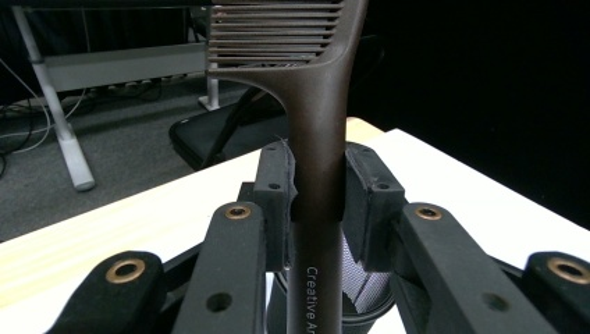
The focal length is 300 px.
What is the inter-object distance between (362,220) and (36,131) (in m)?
1.88

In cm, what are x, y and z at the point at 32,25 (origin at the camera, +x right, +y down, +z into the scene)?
(-118.2, -63.7, 135.2)

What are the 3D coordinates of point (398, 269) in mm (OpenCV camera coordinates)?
(25, 25, 74)

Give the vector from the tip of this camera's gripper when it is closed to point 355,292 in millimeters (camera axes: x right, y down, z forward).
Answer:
(43, 109, 154)

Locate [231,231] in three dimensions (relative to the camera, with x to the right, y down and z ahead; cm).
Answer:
(-1.4, 1.4, 6.6)

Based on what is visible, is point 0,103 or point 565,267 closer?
point 565,267

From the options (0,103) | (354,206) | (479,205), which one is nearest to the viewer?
(354,206)

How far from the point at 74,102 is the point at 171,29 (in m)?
0.67

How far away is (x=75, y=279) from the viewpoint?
269mm

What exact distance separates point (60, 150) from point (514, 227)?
167.9cm

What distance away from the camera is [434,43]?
1.10 meters

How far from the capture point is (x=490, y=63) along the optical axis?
3.163 ft

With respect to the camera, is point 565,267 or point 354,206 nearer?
point 565,267

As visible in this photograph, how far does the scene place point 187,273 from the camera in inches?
2.73

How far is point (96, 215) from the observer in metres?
0.35

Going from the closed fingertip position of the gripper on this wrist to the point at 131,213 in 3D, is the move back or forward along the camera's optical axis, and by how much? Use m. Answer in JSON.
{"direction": "forward", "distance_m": 0.248}

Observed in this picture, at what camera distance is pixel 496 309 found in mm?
50

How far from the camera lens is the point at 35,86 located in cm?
136.1

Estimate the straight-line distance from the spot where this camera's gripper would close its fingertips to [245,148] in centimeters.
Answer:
67.4

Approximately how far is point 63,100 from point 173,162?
78.8 centimetres

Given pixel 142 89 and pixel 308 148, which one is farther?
pixel 142 89

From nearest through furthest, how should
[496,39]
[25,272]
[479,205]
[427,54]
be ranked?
[25,272] < [479,205] < [496,39] < [427,54]

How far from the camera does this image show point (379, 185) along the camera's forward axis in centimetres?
8.0

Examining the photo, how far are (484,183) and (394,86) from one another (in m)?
0.89

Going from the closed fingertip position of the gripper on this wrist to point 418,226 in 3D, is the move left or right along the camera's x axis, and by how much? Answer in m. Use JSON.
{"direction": "right", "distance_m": 0.018}

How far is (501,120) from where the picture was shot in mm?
978

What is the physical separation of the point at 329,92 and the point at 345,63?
10 millimetres
